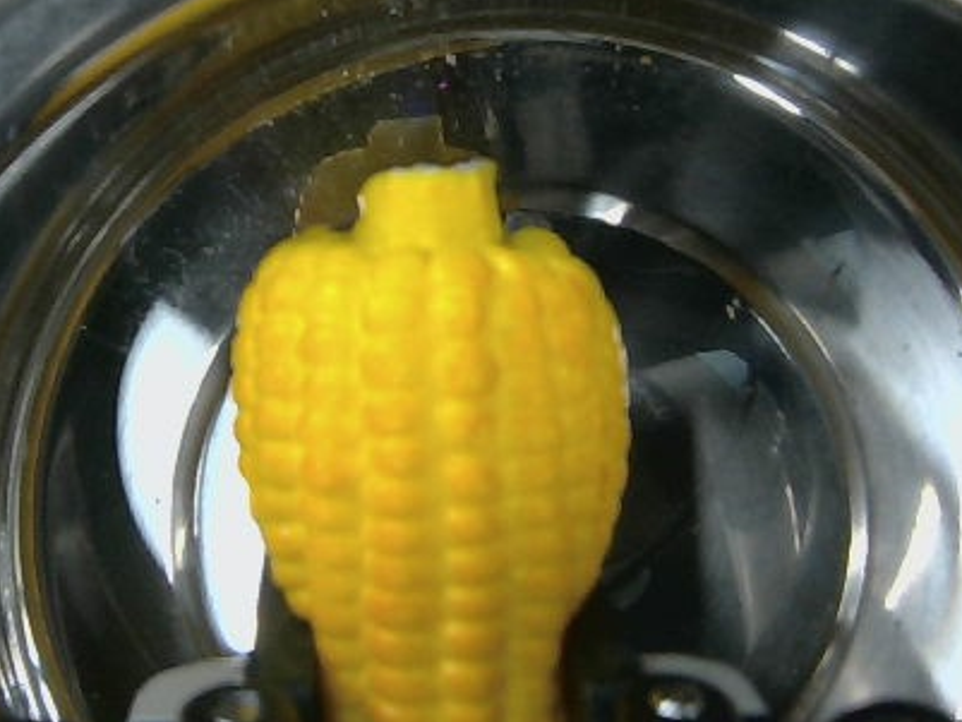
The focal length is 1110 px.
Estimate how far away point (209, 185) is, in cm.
21.1
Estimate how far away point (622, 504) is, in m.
0.23
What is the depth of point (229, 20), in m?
0.18
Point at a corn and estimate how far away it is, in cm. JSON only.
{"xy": [435, 389], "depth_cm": 13.3}
